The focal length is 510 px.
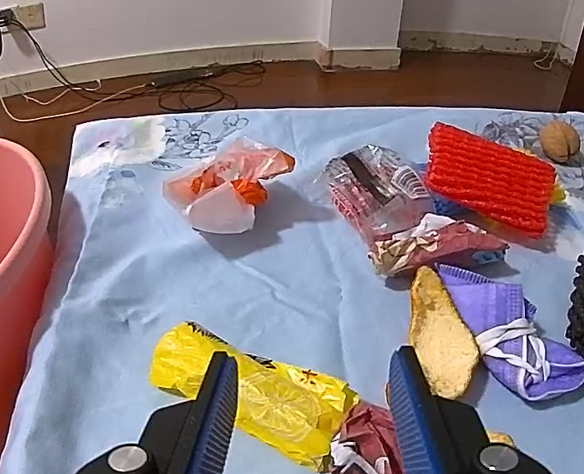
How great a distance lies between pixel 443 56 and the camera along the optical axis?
6.617 ft

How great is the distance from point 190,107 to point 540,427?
1461 mm

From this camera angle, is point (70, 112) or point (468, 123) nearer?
point (468, 123)

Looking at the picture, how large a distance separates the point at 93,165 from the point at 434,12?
1.98 metres

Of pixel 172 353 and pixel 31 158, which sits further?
pixel 31 158

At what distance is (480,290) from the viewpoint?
0.802 feet

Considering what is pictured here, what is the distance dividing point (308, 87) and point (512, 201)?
1.46 metres

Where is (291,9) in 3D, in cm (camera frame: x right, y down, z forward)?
(-0.8, -82.5, 170.3)

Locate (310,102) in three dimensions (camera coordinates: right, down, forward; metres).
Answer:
(0.059, -0.431, 1.586)

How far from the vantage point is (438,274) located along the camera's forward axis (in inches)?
9.76

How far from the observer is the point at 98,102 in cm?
152.9

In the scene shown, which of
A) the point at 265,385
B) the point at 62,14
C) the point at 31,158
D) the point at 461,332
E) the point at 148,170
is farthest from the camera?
the point at 62,14

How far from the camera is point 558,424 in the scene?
21.0cm

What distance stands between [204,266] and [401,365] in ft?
0.62

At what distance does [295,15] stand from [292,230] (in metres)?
1.62

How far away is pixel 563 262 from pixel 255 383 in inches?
8.78

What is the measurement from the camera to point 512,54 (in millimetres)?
2152

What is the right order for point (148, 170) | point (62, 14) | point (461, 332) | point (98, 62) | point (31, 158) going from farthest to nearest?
1. point (98, 62)
2. point (62, 14)
3. point (148, 170)
4. point (31, 158)
5. point (461, 332)

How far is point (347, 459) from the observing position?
0.17 metres

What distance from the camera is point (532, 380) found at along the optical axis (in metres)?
0.21

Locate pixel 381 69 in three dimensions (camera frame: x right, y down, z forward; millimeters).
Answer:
(336, -637, 1824)

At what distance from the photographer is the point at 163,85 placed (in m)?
1.62

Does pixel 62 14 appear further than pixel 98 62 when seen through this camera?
No
